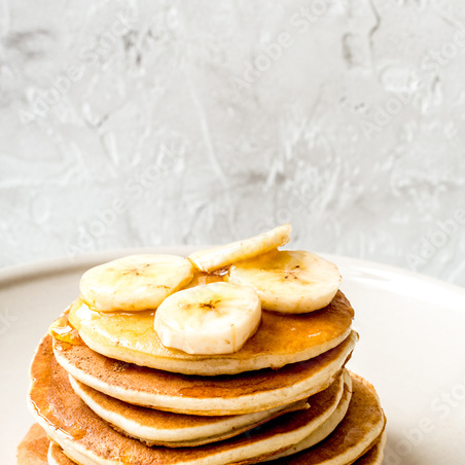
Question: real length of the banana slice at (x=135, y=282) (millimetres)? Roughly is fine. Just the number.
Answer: 35

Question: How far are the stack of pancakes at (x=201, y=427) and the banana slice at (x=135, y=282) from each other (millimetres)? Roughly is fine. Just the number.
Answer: 57

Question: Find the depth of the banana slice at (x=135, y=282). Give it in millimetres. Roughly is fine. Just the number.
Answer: 452

